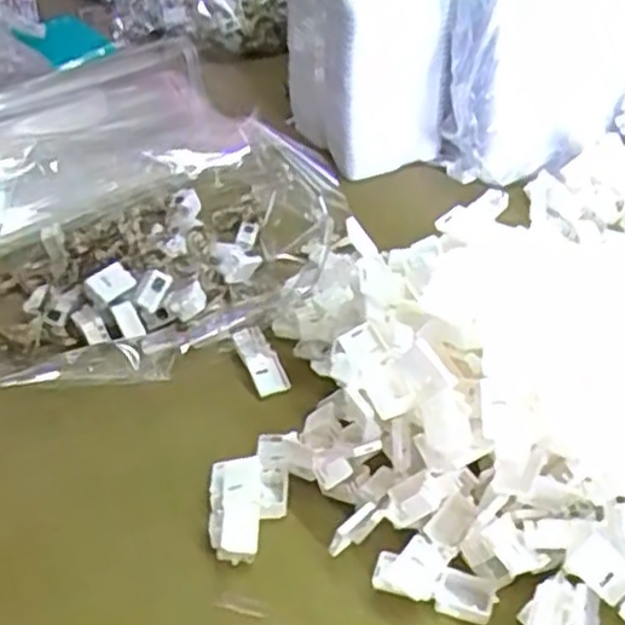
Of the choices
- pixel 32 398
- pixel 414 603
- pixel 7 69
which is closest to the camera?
pixel 414 603

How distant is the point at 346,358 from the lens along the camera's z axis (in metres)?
0.40

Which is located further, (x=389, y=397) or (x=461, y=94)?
(x=461, y=94)

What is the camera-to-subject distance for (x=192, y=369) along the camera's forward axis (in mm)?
498

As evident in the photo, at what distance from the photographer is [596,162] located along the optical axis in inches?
25.41

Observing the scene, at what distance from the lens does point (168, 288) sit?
514 mm

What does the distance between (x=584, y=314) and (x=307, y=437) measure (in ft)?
0.53

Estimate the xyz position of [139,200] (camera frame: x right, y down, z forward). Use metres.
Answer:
(-0.133, -0.086, 0.637)

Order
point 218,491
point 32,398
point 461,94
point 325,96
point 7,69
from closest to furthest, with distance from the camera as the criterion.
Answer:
point 218,491 → point 32,398 → point 461,94 → point 325,96 → point 7,69

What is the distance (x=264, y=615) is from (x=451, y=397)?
5.25 inches

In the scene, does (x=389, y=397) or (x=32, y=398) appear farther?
(x=32, y=398)

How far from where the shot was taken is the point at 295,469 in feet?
1.38

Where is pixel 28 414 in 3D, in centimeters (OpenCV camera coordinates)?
(-16.2, 5.8, 46.7)

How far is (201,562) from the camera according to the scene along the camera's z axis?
38.4cm

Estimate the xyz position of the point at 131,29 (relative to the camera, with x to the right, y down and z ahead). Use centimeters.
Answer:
(-21.3, -33.2, 98.5)

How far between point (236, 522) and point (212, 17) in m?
0.66

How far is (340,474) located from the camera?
39.5 centimetres

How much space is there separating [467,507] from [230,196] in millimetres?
383

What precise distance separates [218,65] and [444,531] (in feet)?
2.25

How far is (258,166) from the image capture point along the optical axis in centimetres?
50.6

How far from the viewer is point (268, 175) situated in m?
0.51

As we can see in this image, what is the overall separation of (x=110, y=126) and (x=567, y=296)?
51.7cm
